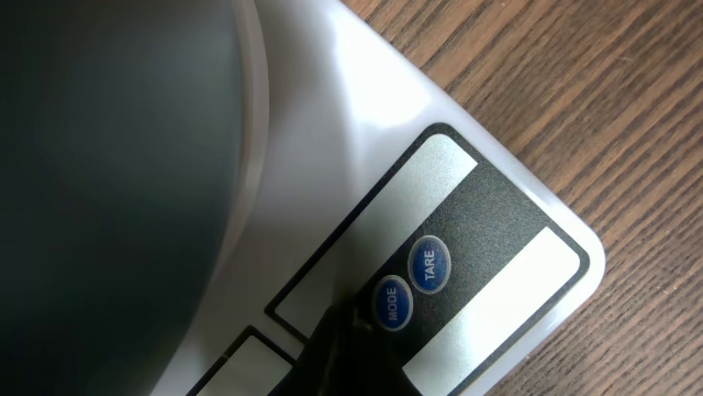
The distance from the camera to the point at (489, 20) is 10.3 cm.
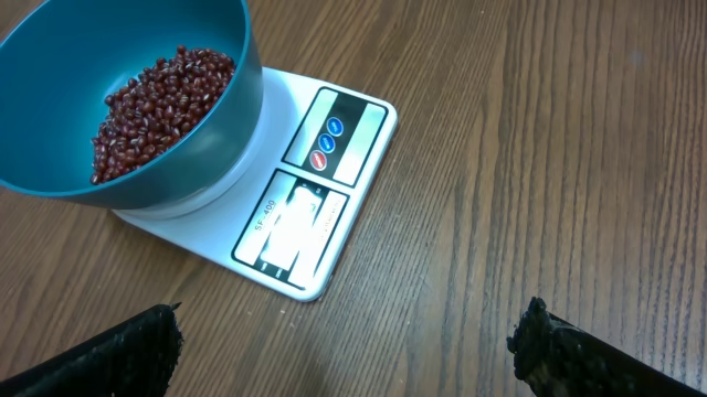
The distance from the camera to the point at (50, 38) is 23.6 cm.
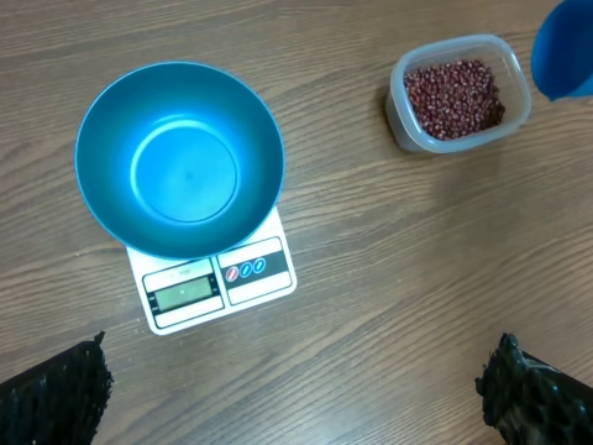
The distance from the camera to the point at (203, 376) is 40.9 cm.
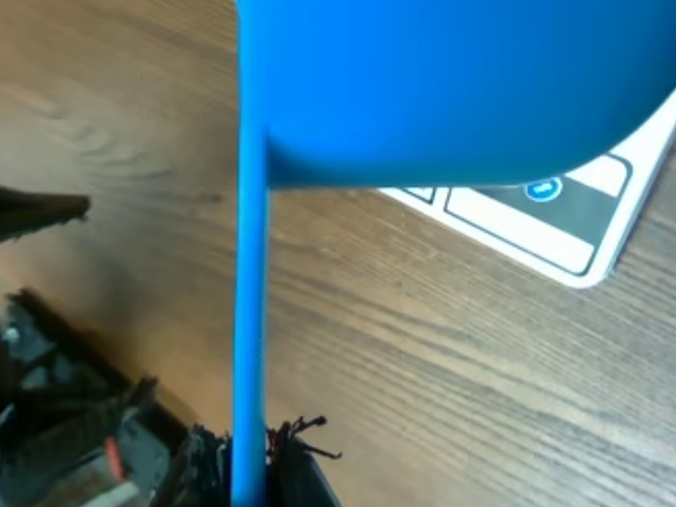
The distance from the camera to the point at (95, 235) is 52.8 cm.
